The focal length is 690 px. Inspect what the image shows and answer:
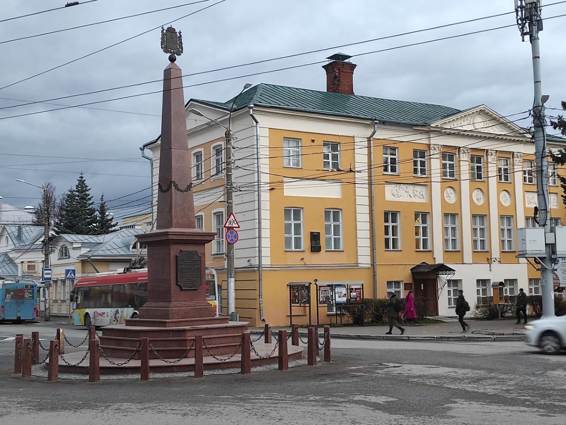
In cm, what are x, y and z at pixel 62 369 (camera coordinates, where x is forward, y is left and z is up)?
(1508, 484, -344)

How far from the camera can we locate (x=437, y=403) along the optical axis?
10.4 metres

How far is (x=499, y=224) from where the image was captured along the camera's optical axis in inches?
1586

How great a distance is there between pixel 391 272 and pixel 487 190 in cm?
864

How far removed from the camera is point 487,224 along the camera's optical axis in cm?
3975

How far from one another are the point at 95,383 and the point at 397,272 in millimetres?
24373

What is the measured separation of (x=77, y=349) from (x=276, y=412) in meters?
13.4

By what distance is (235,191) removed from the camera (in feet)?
104

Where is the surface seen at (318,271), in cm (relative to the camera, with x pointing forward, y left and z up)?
(3341, -172, -288)

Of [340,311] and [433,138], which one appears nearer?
[340,311]

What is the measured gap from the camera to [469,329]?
90.9 feet

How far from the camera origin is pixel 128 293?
32.2 m

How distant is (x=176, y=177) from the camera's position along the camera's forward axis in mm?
17030

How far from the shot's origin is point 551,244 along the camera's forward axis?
23.6m

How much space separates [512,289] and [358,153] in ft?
43.4

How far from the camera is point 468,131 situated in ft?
127

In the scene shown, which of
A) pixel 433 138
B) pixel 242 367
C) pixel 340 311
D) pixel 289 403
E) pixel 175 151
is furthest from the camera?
pixel 433 138

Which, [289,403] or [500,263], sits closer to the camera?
[289,403]

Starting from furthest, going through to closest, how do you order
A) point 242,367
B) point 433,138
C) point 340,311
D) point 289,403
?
point 433,138 → point 340,311 → point 242,367 → point 289,403

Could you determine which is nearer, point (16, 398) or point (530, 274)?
point (16, 398)

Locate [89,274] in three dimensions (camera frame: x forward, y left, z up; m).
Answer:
(48.87, 13.73, -4.38)

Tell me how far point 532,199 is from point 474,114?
732 cm

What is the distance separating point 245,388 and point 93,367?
343cm
